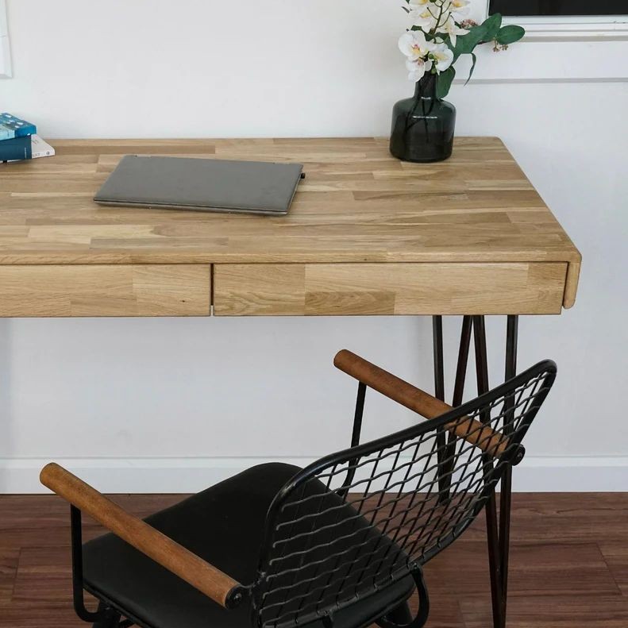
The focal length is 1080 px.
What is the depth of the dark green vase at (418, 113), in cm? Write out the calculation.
Opposite edges: (428, 73), (427, 163)
True size: about 16.5 cm
Size in the image = sqrt((428 - 427)^2 + (163 - 73)^2) = 90 px
Distance = focal length * true size / size in the image = 1080 * 16.5 / 90 = 198.0 cm
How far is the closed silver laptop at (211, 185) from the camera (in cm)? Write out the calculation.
Opposite edges: (106, 178), (295, 190)
True size: about 33.2 cm
Size in the image = sqrt((295 - 106)^2 + (190 - 178)^2) = 189 px
Distance = focal length * true size / size in the image = 1080 * 33.2 / 189 = 189.7 cm
